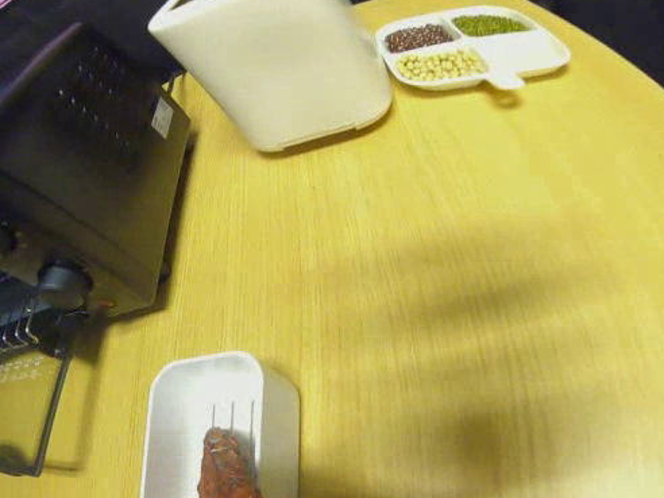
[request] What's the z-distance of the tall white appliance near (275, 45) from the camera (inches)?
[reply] About 9.6 inches.
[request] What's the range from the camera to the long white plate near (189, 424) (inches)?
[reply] About 8.1 inches.
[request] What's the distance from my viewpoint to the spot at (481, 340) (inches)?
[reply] About 8.1 inches.
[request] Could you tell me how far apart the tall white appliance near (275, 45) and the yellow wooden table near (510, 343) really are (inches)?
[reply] About 9.0 inches.
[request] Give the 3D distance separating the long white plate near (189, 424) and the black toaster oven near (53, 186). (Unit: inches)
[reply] About 7.0 inches.
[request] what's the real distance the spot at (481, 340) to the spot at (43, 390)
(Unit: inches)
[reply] About 13.3 inches.
